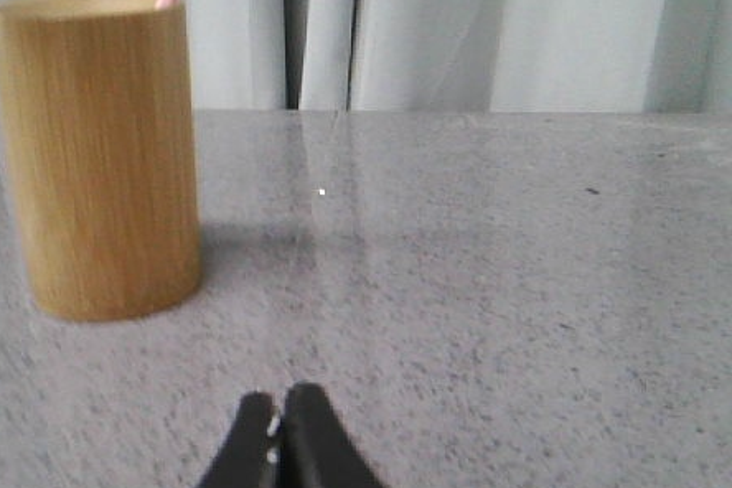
The gap from the gripper tips to the bamboo cylinder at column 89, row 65 is around 226 millimeters.
